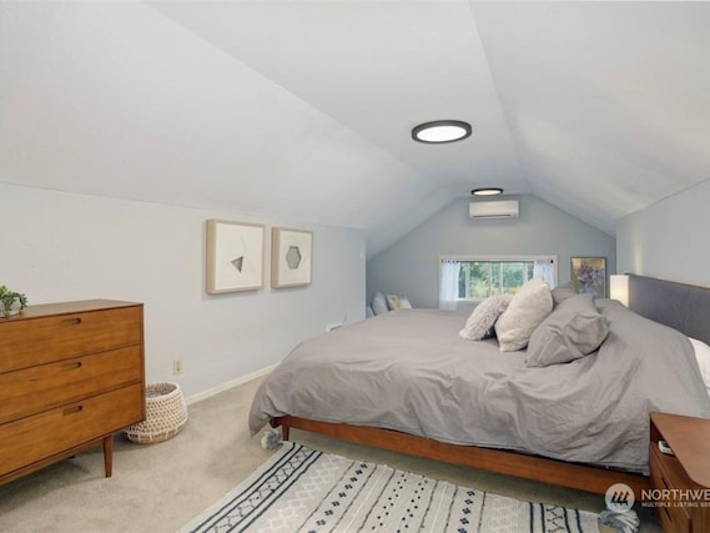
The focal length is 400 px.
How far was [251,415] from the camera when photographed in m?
2.48

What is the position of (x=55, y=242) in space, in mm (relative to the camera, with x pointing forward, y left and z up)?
(2412, 1843, 145)

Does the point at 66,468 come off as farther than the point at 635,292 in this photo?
No

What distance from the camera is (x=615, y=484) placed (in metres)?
1.76

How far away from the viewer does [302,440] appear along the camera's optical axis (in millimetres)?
2625

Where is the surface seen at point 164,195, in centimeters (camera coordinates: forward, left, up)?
(298, 145, 54)

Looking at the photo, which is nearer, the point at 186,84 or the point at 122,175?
the point at 186,84

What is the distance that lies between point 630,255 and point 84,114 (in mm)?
4648

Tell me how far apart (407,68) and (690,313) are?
201cm

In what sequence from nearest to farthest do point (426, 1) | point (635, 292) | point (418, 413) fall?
point (426, 1) < point (418, 413) < point (635, 292)

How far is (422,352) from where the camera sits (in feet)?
8.03

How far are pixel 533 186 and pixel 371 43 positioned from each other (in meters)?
4.29

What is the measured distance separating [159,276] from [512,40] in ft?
9.11

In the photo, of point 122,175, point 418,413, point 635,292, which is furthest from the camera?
point 635,292

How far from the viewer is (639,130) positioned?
6.41 ft

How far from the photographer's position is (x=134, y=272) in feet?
9.39

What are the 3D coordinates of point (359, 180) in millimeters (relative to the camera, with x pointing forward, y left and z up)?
(4443, -53, 966)

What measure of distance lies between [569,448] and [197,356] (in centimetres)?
281

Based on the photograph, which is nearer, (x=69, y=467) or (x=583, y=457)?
(x=583, y=457)

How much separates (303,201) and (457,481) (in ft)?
9.88

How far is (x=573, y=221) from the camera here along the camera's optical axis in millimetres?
6027

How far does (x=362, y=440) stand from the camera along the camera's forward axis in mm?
2248

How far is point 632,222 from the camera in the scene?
12.6ft
